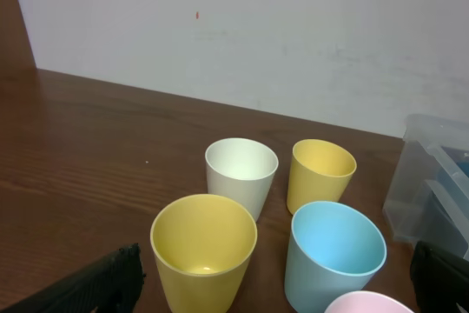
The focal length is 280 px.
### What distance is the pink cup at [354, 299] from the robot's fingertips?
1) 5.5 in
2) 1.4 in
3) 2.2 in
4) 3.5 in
1

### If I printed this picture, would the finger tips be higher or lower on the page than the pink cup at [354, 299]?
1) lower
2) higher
2

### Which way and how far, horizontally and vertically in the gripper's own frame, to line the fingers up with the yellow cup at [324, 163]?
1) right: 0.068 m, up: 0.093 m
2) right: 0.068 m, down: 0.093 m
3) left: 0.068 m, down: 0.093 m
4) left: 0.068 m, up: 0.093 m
2

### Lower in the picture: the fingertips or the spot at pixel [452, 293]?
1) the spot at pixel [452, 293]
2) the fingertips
1

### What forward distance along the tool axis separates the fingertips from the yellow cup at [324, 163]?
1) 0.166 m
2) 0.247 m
2

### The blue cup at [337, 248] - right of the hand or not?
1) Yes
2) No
1

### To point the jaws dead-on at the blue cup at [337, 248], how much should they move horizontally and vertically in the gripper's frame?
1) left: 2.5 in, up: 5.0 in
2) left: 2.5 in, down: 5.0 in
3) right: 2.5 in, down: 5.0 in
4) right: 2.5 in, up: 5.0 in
3

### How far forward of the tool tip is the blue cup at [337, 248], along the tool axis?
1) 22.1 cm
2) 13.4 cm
2

